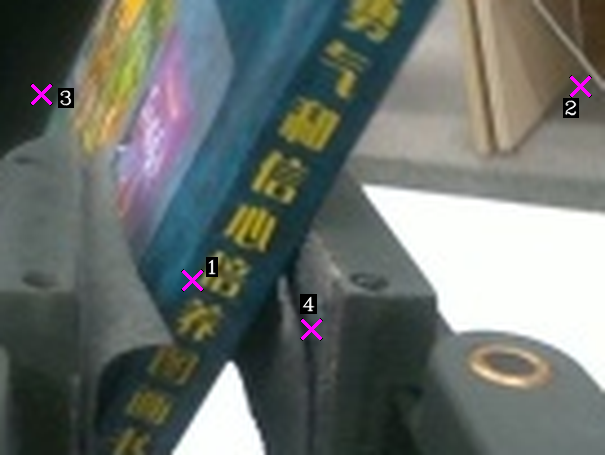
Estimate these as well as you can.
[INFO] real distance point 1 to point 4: 0.01 m
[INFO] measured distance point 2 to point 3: 1.11 m
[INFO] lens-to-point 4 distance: 0.08 m
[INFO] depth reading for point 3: 1.57 m
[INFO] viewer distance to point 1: 0.08 m
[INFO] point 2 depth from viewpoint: 2.09 m
